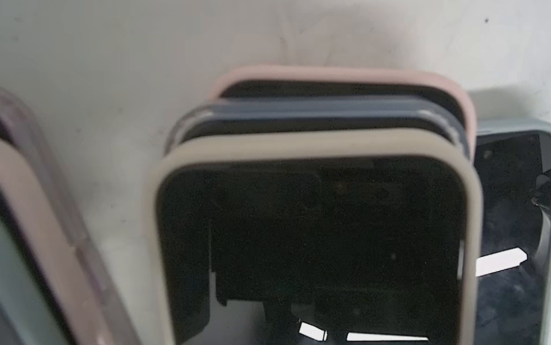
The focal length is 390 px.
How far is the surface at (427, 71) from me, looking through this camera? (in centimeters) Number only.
11.4
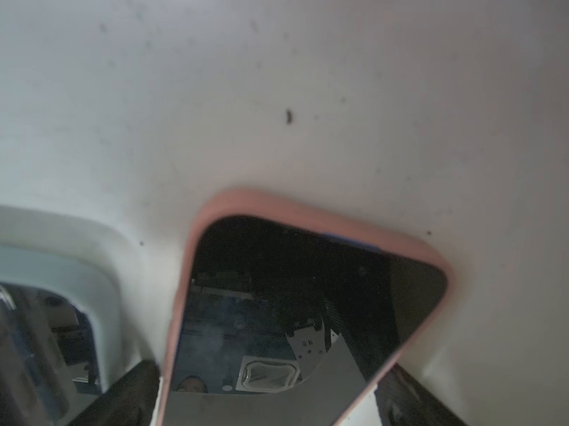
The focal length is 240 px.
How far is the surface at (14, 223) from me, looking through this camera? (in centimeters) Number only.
5.6
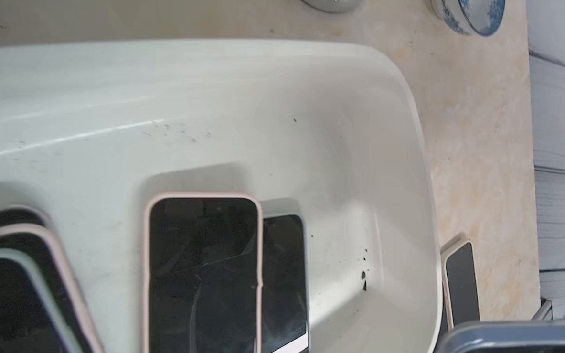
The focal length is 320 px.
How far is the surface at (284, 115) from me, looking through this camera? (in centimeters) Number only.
28.3
